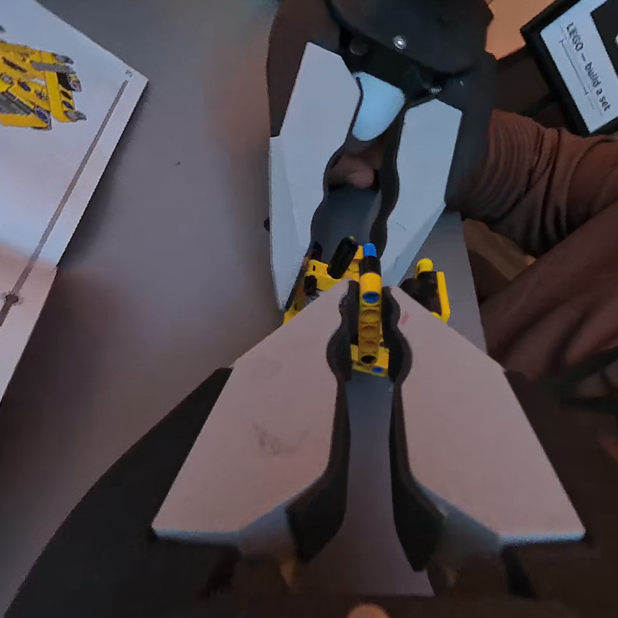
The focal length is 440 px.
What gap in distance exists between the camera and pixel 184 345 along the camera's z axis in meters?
0.161

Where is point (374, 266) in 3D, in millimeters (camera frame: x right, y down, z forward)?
(24, -14, 148)

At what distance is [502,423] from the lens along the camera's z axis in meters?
0.077

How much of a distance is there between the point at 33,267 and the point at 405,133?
13.5 cm

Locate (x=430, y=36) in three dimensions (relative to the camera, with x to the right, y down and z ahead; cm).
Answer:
(5.1, -11.1, 17.8)

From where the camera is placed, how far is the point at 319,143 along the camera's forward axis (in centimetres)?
17.0

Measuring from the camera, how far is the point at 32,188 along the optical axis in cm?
15.0

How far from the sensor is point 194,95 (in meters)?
0.240

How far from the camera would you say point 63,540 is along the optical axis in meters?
0.068

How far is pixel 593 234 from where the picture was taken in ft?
1.152

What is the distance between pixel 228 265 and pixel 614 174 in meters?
0.369

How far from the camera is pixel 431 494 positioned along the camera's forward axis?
2.58 inches

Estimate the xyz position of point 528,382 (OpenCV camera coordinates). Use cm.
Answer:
(4.7, 1.6, 8.6)

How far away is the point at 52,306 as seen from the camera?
0.463ft
